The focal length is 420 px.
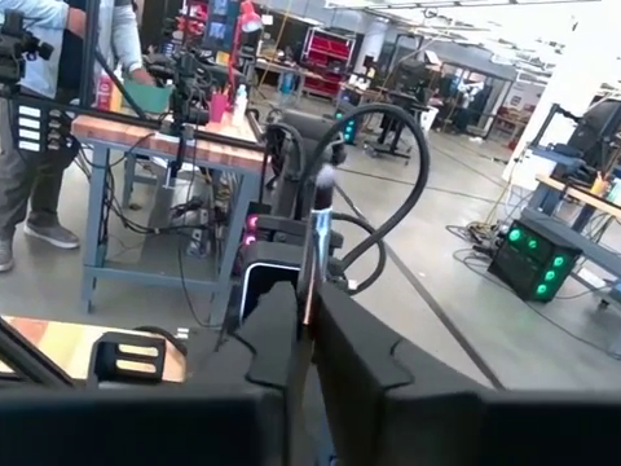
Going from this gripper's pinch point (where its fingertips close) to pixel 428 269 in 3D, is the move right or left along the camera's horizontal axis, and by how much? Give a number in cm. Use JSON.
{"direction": "right", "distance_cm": 89.5}

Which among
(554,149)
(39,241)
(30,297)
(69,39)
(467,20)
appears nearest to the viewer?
(69,39)

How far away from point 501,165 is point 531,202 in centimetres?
237.7

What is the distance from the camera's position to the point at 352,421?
0.240ft

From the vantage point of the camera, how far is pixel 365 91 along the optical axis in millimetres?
5849

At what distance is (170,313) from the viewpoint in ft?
6.074

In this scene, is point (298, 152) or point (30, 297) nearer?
point (298, 152)

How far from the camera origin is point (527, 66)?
5.853 m

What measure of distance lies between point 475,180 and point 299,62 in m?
2.840

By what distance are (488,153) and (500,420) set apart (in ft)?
21.629

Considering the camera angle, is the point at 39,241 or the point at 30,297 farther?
the point at 39,241

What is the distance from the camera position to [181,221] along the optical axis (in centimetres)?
234.3

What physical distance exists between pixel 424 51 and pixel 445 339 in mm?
4564

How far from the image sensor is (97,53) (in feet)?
4.953

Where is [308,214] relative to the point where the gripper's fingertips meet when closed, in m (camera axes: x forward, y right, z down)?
(0.291, -0.002, -0.036)

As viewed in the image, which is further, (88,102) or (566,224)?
(566,224)

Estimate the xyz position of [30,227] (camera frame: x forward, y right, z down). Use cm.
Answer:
(202.9, -145.3, -3.0)

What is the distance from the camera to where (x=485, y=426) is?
0.038 metres

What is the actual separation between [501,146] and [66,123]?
576.2 cm

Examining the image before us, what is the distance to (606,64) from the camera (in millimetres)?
4828

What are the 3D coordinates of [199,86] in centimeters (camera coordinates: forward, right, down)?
(162.1, -44.1, -58.2)

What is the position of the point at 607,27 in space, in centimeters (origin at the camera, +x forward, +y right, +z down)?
(488.7, 321.4, -223.8)

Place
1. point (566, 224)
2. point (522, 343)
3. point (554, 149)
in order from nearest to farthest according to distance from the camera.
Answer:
1. point (522, 343)
2. point (566, 224)
3. point (554, 149)

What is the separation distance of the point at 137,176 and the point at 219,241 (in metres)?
1.018

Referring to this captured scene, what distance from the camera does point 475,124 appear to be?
6.091 metres

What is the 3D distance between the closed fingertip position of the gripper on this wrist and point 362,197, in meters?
4.277

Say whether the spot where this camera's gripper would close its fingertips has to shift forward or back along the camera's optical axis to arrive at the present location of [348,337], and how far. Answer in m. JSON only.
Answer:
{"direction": "back", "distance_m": 0.034}
